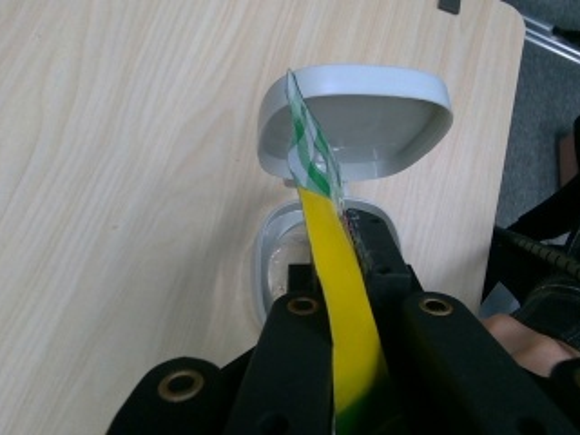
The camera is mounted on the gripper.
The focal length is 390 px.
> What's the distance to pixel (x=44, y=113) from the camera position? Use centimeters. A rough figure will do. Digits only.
29
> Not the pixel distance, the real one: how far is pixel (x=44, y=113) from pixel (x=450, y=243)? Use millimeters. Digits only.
321
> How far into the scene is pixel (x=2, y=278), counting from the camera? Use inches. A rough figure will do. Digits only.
10
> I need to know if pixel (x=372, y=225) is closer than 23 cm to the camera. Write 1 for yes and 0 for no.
1
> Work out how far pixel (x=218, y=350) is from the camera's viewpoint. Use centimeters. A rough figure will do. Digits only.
27
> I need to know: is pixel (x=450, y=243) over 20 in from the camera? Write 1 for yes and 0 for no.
0
